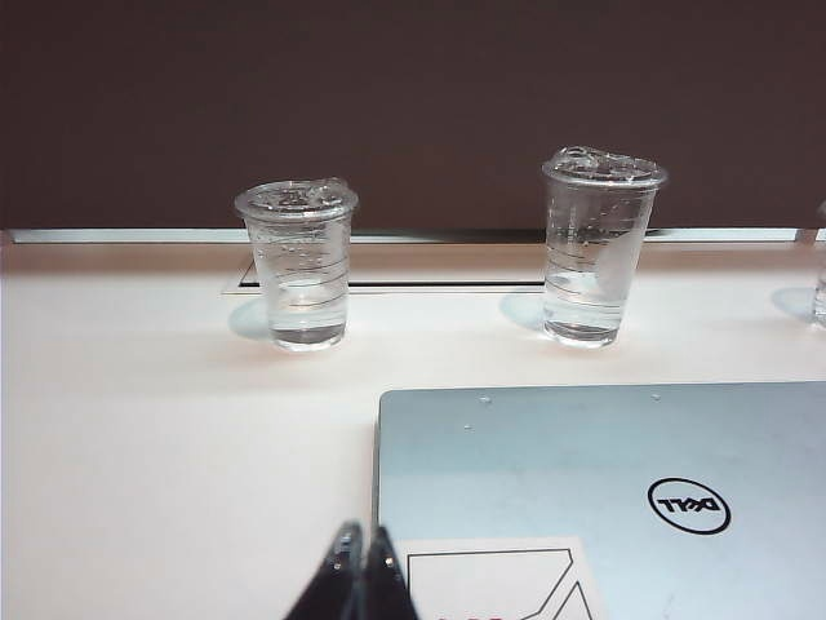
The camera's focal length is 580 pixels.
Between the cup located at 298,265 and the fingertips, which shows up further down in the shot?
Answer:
The fingertips.
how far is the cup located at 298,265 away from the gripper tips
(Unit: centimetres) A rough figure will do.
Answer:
38 centimetres.
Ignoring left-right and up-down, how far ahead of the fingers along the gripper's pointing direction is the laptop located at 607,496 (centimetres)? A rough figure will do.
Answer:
16 centimetres.
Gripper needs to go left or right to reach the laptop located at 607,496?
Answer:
Right.
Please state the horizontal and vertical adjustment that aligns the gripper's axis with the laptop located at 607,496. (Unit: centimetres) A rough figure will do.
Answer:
Right: 11 centimetres; down: 16 centimetres.
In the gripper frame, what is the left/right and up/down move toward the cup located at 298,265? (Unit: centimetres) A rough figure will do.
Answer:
Left: 9 centimetres; down: 11 centimetres.
